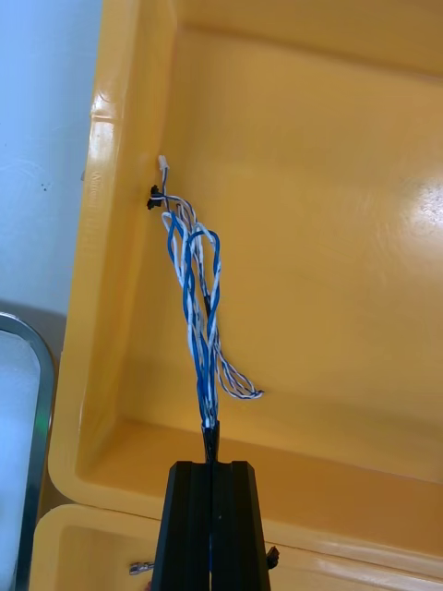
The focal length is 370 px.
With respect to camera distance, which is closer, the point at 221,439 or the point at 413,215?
the point at 413,215

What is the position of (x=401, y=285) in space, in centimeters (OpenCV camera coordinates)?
(12.6, -0.6, 24.2)

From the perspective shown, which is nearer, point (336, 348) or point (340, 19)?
point (340, 19)

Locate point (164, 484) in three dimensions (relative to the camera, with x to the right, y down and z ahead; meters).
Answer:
(-0.030, 0.117, 0.224)

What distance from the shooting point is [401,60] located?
208 millimetres

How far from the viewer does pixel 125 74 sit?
169mm

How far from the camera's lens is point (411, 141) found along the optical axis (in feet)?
0.732

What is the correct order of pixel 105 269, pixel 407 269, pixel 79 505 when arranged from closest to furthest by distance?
pixel 105 269
pixel 79 505
pixel 407 269

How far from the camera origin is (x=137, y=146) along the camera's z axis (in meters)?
0.196

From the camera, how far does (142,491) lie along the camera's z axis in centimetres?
21.5

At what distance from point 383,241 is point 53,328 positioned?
237mm

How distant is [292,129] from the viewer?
0.224 m

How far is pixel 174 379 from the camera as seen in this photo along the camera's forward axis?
0.264 metres

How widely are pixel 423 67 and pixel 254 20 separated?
0.102m

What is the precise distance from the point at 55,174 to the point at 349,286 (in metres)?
0.210

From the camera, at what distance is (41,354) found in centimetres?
23.3

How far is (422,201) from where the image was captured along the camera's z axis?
0.755 feet

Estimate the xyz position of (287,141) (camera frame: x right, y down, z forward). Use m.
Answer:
(0.046, -0.096, 0.226)

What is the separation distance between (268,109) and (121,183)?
105 millimetres

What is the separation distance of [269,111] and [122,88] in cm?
9.5

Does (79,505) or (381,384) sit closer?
(79,505)

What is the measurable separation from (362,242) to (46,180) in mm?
213

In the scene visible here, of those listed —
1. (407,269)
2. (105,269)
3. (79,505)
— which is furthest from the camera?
(407,269)
